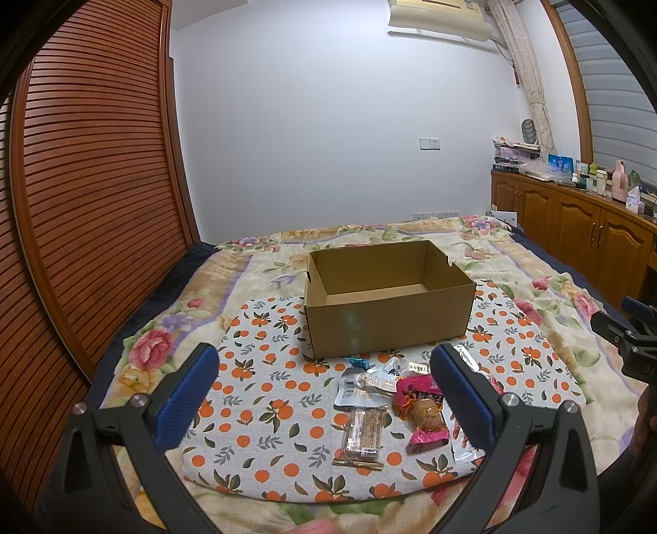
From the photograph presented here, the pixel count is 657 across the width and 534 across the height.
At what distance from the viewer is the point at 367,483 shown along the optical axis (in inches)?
9.19

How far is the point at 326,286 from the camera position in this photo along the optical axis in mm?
650

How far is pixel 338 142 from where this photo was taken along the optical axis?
169.7 cm

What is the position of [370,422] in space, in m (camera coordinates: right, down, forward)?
(0.063, 0.208, 0.304)

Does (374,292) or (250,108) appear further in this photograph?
(250,108)

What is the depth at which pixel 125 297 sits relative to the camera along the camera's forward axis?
581 mm

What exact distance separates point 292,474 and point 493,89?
264.1 cm

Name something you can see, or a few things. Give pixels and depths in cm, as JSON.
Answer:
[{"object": "snack packets", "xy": [394, 394], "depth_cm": 34.0}]

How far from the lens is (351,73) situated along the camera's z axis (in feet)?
4.753

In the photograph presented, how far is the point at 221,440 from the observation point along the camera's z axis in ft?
0.989

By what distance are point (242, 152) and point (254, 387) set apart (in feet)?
5.921

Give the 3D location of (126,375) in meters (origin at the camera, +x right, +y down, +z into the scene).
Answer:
(-0.406, 0.209, 0.361)

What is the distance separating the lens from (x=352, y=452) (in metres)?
0.267

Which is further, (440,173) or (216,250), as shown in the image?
(440,173)

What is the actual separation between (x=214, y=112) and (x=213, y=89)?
212 millimetres

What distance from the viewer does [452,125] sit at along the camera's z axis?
5.199ft

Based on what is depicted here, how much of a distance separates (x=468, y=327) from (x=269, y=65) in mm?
2064

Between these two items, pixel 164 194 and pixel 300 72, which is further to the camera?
pixel 300 72
